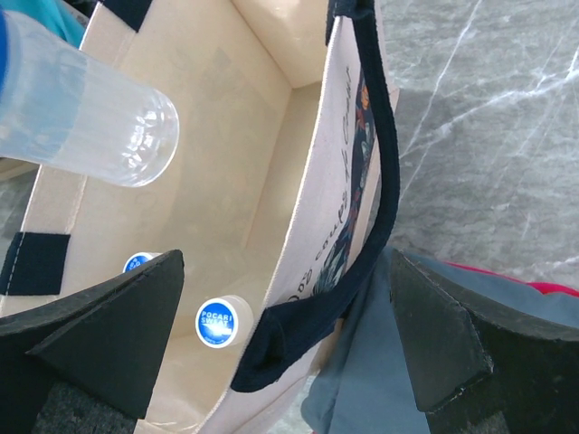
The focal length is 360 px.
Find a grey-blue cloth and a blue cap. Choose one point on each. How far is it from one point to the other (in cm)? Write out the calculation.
Grey-blue cloth: at (363, 395), depth: about 33.1 cm
Blue cap: at (215, 321), depth: about 21.5 cm
Gap in the image plane: about 15.3 cm
Depth gap = 33.1 - 21.5 = 11.6 cm
Distance = sqrt(gap in the image plane^2 + depth gap^2) = sqrt(15.3^2 + 11.6^2) = 19.2 cm
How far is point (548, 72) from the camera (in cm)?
37.5
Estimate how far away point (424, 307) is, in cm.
10.5
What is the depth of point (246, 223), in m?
0.43
